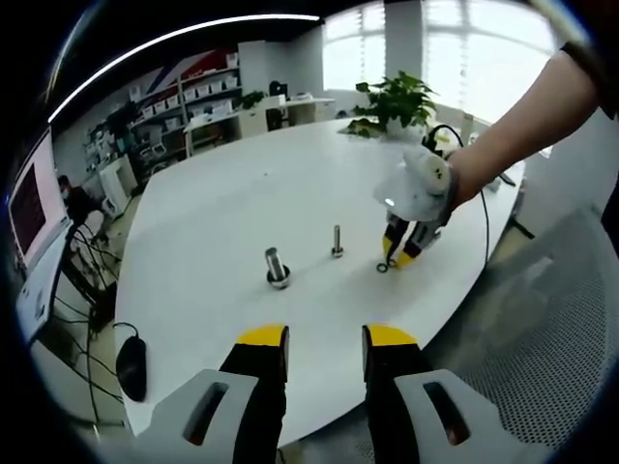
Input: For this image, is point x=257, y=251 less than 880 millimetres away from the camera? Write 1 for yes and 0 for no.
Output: 1
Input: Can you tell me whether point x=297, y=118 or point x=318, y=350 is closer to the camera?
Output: point x=318, y=350
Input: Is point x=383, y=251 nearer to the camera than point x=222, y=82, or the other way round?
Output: point x=383, y=251
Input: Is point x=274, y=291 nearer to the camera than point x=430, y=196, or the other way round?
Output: point x=430, y=196
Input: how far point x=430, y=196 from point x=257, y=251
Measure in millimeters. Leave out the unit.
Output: 294
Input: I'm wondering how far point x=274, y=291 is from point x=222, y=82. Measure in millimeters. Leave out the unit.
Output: 5068
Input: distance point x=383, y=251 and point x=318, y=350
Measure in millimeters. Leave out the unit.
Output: 198
